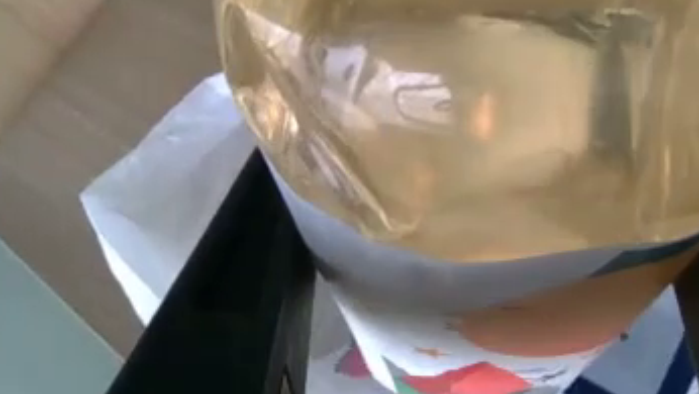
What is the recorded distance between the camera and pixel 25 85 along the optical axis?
72.6cm

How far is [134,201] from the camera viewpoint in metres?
0.436

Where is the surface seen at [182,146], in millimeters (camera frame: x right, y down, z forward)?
(-108, -34, 450)

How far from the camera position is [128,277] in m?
0.404

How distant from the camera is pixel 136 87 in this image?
0.665m

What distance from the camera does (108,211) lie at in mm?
428

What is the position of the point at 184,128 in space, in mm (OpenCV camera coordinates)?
(-107, -46, 450)

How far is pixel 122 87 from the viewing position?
676 mm

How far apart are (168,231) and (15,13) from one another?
1.249ft

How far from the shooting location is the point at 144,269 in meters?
0.410

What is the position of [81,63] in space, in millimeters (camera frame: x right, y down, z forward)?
(-282, -143, 732)

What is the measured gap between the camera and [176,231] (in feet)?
1.470

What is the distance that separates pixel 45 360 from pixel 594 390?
5.075 feet

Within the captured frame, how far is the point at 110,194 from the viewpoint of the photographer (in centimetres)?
43.2

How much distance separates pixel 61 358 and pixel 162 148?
1307 mm
